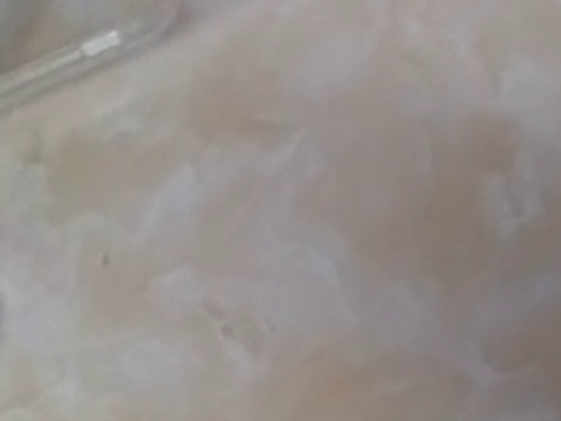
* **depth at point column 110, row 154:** 22.8 cm
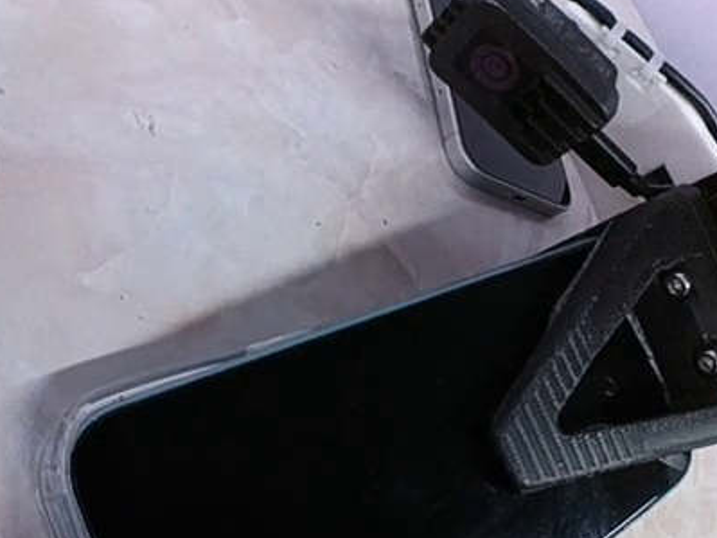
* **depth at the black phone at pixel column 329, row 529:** 10.5 cm
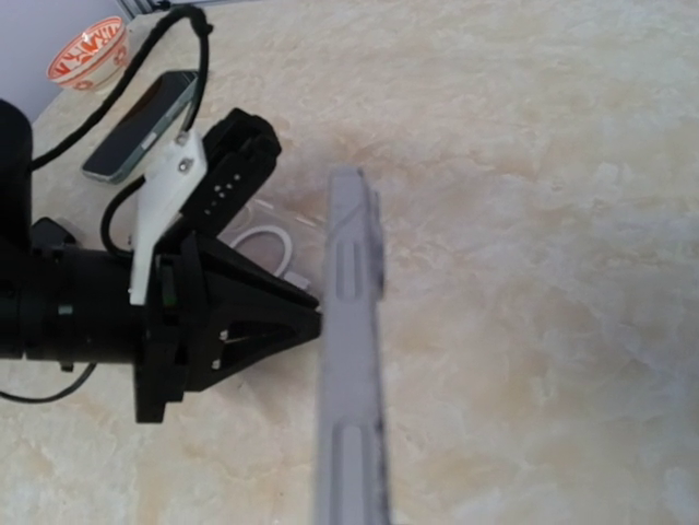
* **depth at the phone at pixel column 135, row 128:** 53.1 cm
